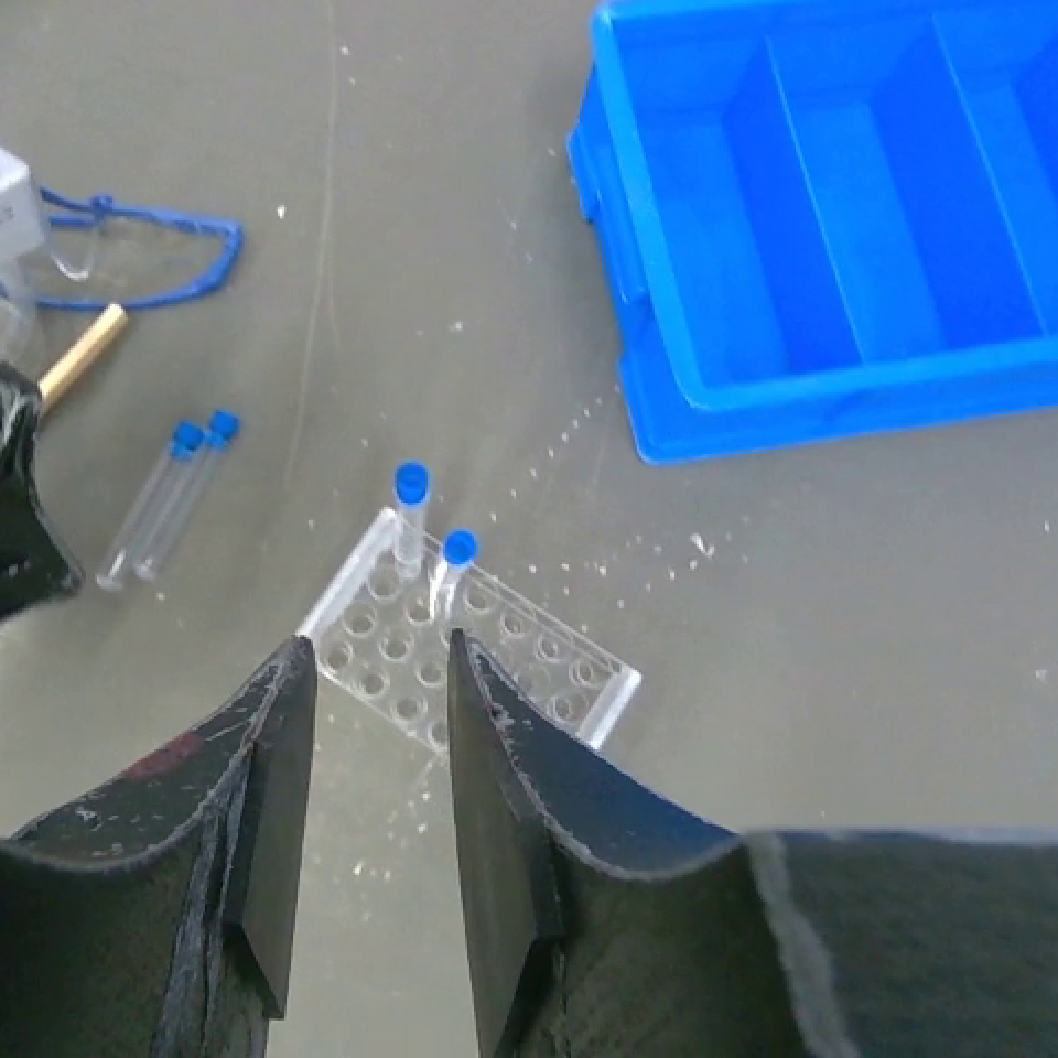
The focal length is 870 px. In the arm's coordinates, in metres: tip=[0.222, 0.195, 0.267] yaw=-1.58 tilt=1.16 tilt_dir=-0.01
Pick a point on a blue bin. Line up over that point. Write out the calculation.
Blue bin: at (847, 197)
Going straight down, the gripper lands at: (392, 740)
Error right in the image ≈ 0.239 m
Error up in the image ≈ 0.278 m
Image right, in the arm's axes = (cos(yaw), sin(yaw)) = (cos(-1.58), sin(-1.58)) = (-0.009, -1.000)
Image up, in the arm's axes = (-sin(yaw), cos(yaw)) = (1.000, -0.009)
Move = error right × image right + error up × image up = 0.239 × (-0.009, -1.000) + 0.278 × (1.000, -0.009) = (0.276, -0.242) m
Goal = tip + move = (0.222, 0.195) + (0.276, -0.242) = (0.498, -0.047) m
Length of the move = √(0.276² + (-0.242)²) = 0.367 m
Already lined up (within 0.02 m)? 0.367 ≥ 0.02, so no
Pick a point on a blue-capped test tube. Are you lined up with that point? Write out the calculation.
Blue-capped test tube: at (166, 483)
Going straight down, the gripper lands at: (392, 740)
Error right in the image ≈ -0.110 m
Error up in the image ≈ 0.121 m
Image right, in the arm's axes = (cos(yaw), sin(yaw)) = (cos(-1.58), sin(-1.58)) = (-0.009, -1.000)
Image up, in the arm's axes = (-sin(yaw), cos(yaw)) = (1.000, -0.009)
Move = error right × image right + error up × image up = -0.110 × (-0.009, -1.000) + 0.121 × (1.000, -0.009) = (0.122, 0.109) m
Goal = tip + move = (0.222, 0.195) + (0.122, 0.109) = (0.344, 0.304) m
Length of the move = √(0.122² + 0.109²) = 0.164 m
Lined up (within 0.02 m)? 0.164 ≥ 0.02, so no
